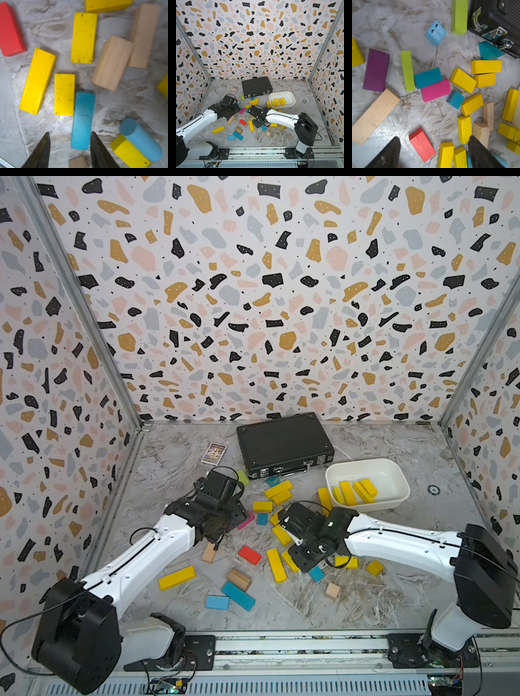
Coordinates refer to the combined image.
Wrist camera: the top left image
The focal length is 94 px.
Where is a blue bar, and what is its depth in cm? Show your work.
Location: (83, 119)
Opposite edges: (78, 149), (85, 91)
Span in pixels = sqrt((85 - 78)^2 + (149 - 91)^2) = 58 px
Real span: about 9.1 cm
Depth = focal length * real span / span in pixels = 94 * 9.1 / 58 = 14.7 cm
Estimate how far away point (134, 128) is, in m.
0.135
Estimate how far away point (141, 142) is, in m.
0.135
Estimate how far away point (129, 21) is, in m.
0.135
